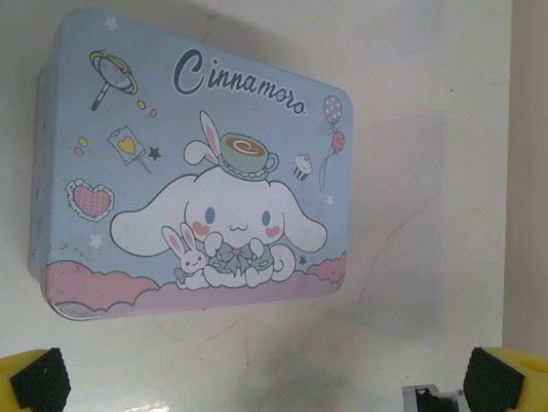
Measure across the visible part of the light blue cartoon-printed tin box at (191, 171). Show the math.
Real span ≈ 12.7 cm
Edges: (186, 308), (197, 42)
Span in the image = √((197 − 186)² + (308 − 42)²) = 266 px
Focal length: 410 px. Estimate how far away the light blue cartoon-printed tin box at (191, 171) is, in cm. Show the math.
Depth = focal length × real span / span in the image = 410 × 12.7 / 266 = 19.6 cm
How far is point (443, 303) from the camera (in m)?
0.474
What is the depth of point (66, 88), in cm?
16.0
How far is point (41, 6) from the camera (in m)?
0.220
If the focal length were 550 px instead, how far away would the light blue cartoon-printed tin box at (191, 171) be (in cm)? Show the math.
Depth = focal length × real span / span in the image = 550 × 12.7 / 266 = 26.3 cm
